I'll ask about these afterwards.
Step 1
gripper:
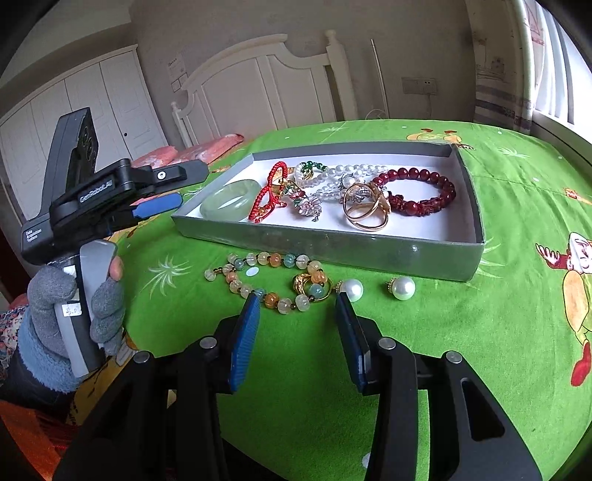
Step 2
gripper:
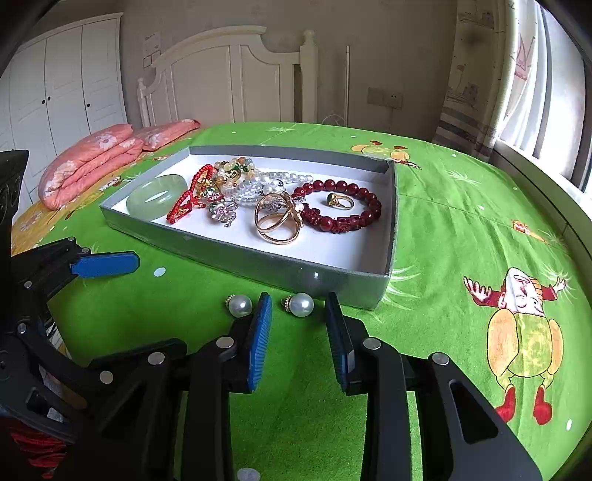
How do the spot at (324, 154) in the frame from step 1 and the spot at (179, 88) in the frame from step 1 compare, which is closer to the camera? spot at (324, 154) in the frame from step 1
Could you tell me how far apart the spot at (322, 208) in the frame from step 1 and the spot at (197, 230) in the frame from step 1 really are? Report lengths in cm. 12.7
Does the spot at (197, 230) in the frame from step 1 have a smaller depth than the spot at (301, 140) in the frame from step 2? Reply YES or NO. YES
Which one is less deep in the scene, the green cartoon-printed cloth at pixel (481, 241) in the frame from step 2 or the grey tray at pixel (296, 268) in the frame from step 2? grey tray
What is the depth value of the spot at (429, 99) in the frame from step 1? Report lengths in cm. 79.7
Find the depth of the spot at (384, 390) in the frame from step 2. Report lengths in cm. 5.4
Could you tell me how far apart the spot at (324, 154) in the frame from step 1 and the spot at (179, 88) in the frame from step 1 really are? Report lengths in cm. 198.2
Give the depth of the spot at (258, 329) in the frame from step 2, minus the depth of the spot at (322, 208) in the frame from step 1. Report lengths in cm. -12.2
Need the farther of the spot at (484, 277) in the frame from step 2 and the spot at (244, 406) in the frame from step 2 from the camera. spot at (484, 277) in the frame from step 2
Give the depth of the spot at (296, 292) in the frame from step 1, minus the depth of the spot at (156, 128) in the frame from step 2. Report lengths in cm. -108.0
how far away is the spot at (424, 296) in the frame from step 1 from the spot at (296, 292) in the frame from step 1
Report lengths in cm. 7.8
